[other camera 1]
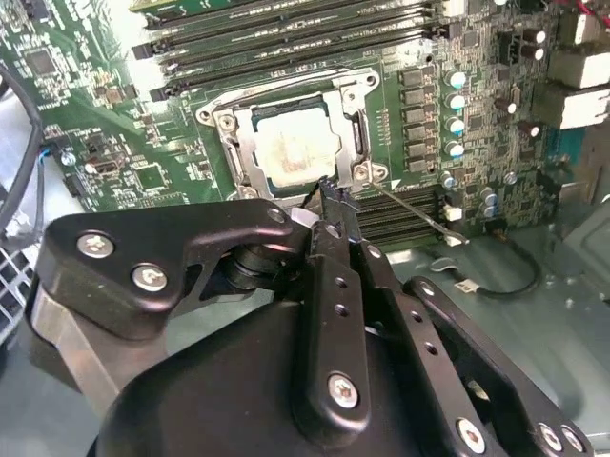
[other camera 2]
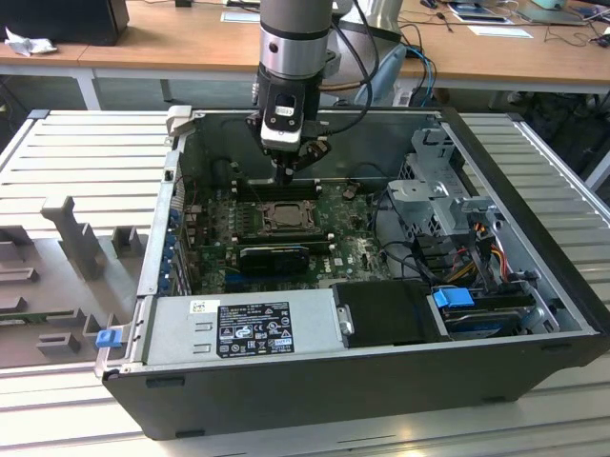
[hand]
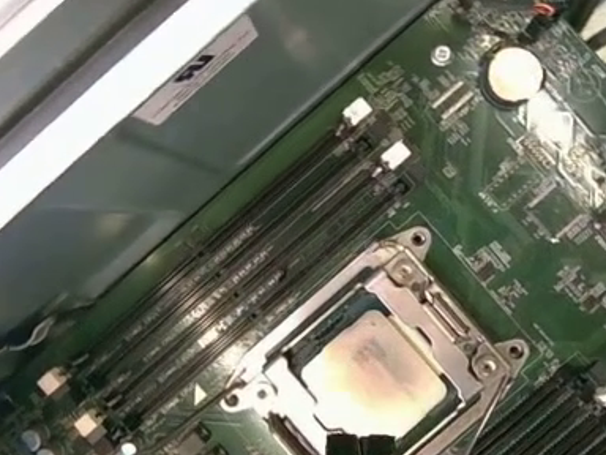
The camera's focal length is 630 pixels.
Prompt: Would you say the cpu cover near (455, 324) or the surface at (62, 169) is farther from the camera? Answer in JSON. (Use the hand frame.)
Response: {"result": "cpu cover near (455, 324)"}

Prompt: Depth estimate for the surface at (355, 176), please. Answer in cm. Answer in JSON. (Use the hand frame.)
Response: {"result_cm": 23.4}

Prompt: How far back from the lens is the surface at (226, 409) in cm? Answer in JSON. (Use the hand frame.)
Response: {"result_cm": 24.0}

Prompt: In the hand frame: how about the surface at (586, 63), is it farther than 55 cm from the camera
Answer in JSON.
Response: {"result": false}

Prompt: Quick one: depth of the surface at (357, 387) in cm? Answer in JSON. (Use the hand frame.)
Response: {"result_cm": 23.0}

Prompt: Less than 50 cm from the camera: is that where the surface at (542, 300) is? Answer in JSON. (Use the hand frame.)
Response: {"result": true}

